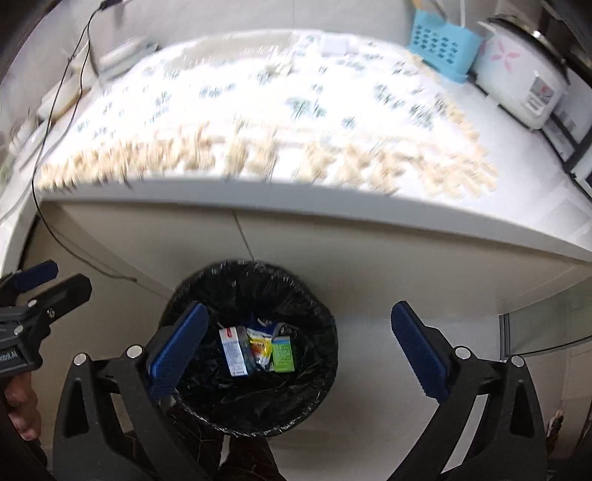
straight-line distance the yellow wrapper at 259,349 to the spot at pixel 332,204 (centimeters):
45
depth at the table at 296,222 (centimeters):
24
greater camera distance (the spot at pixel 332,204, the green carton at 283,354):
green carton at 283,354
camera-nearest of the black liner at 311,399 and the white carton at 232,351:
black liner
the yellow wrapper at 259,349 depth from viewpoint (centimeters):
50
